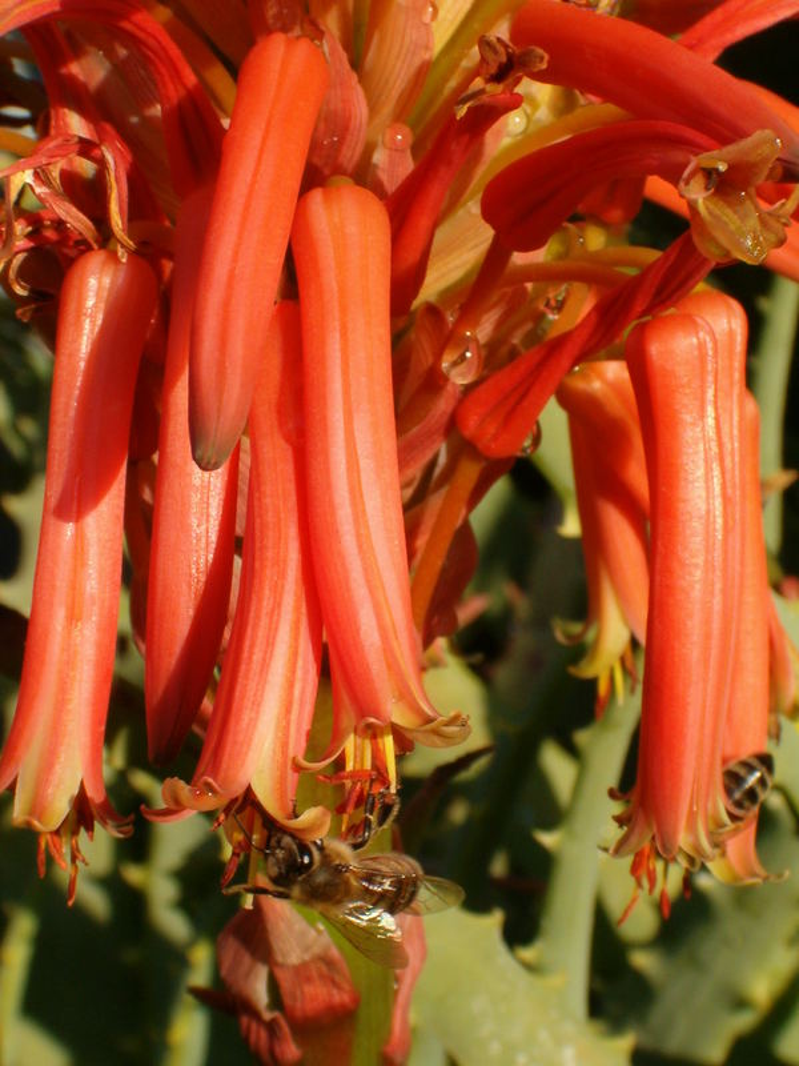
> To grasp the honey bee at (353,890), what opening width is needed in mm? Digits only.
6
> wondering how long the honey bee at (353,890) is
[mm] Digits only.
14
> Need the closer of the honey bee at (353,890) and the drooping flower at (356,472) to the camera.
drooping flower
> How long is the red-orange flower tube at (751,594) at its longest point in mm? Digits only.
40
